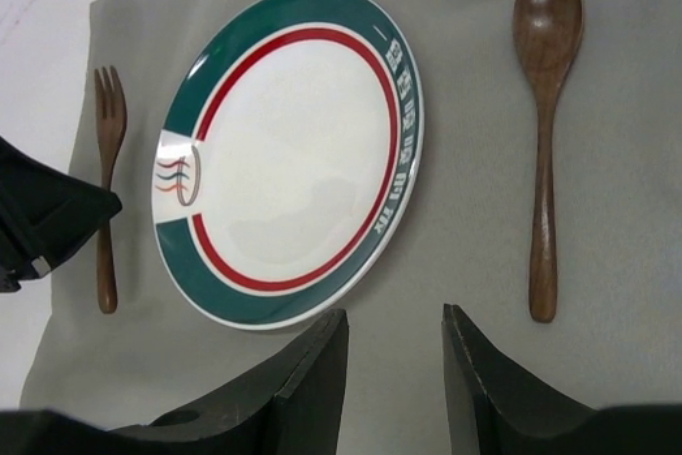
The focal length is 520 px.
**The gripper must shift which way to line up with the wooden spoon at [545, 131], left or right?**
right

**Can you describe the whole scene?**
A round plate with a decorated rim lies on a plain cloth-like surface, with a wooden fork to its left and a wooden spoon to its right. Dark gripper fingers reach in from the bottom edge, and another dark object pokes in from the left over the fork.

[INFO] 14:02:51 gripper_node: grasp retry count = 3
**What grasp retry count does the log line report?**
3 retries

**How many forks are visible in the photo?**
There is one fork.

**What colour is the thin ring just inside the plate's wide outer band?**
Red

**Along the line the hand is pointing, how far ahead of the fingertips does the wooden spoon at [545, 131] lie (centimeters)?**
10.9 cm

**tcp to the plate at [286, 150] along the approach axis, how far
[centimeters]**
16.5 cm

